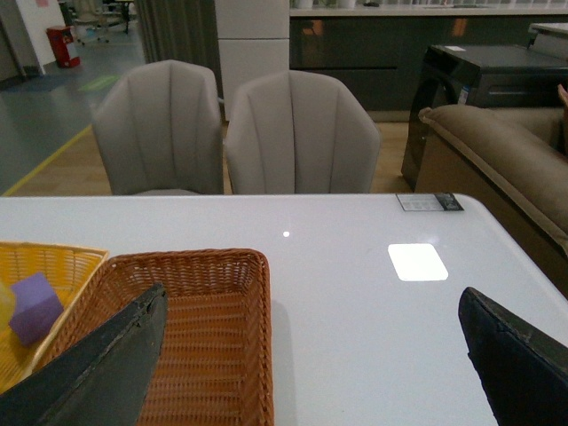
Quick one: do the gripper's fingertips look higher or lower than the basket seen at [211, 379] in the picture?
Higher.

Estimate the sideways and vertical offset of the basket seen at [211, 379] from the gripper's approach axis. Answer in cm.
9.5 centimetres left, 30.5 centimetres down.

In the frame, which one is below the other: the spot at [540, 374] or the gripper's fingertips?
The spot at [540, 374].

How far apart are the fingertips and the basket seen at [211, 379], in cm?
37.0 centimetres.

